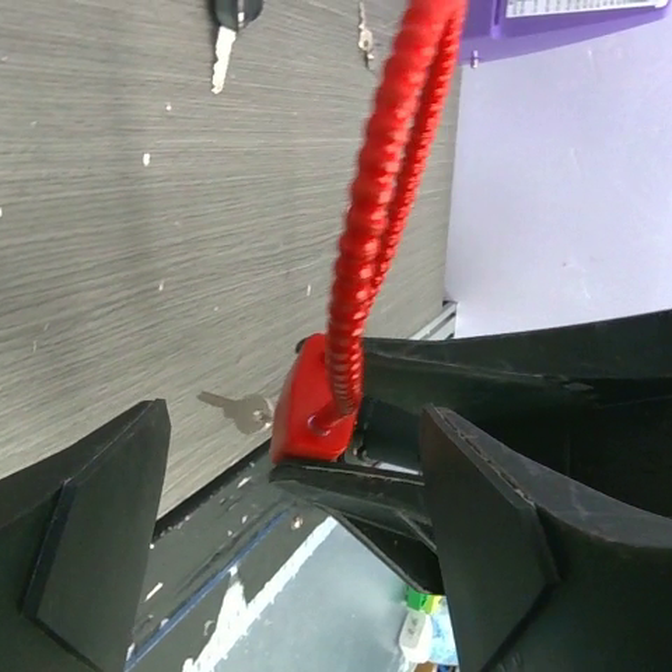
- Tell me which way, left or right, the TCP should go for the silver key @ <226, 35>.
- Left.
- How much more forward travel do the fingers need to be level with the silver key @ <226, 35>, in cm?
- 23.9 centimetres.
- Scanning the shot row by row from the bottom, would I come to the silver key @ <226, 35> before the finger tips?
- No.
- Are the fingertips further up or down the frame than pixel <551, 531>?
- Up.
